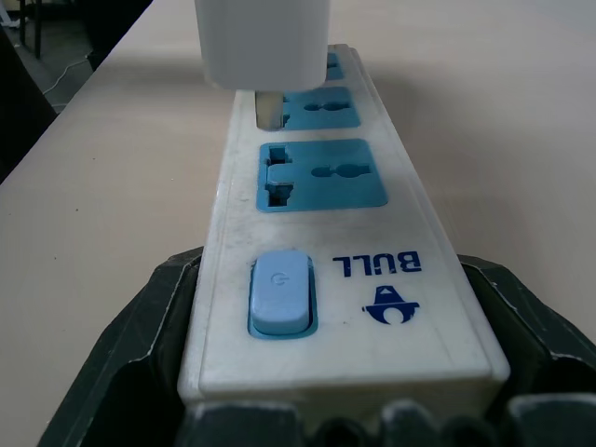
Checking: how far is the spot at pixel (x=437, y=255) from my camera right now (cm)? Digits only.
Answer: 7.3
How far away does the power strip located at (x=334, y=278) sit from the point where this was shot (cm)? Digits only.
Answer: 7.1
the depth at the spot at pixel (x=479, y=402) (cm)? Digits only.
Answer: 6.1
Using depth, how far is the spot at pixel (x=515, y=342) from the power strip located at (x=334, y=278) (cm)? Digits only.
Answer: 3.3
